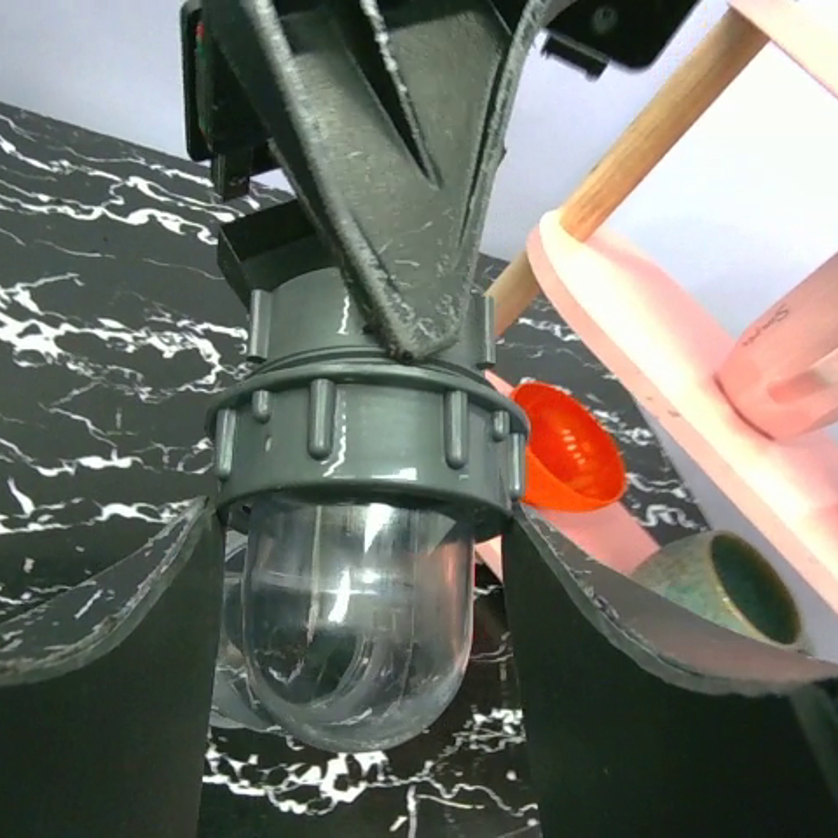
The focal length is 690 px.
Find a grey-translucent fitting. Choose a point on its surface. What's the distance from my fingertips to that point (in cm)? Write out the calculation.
Where the fingertips would meet: at (370, 515), depth ≈ 14.9 cm
Grey-translucent fitting: at (334, 423), depth ≈ 11.8 cm
Forward = object depth − fingertip depth = 11.8 − 14.9 = -3.1 cm
Right of the fingertips ≈ -0.6 cm
Down from the fingertips ≈ -2.0 cm
Straight-line distance = √(forward² + right² + down²) = √((-3.1)² + (-0.6)² + (-2.0)²) = 3.7 cm
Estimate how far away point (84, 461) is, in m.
0.39
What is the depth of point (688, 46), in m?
0.72
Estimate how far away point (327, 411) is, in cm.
11.7
